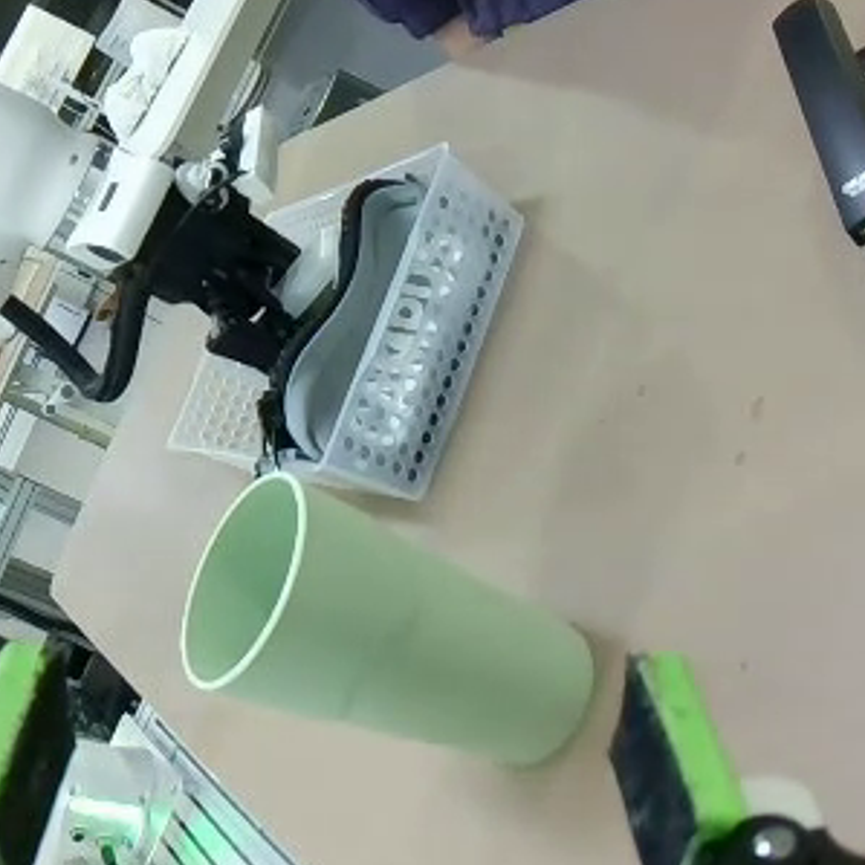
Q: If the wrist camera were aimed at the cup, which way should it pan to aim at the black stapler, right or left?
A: Right.
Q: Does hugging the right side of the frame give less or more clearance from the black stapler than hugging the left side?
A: Less.
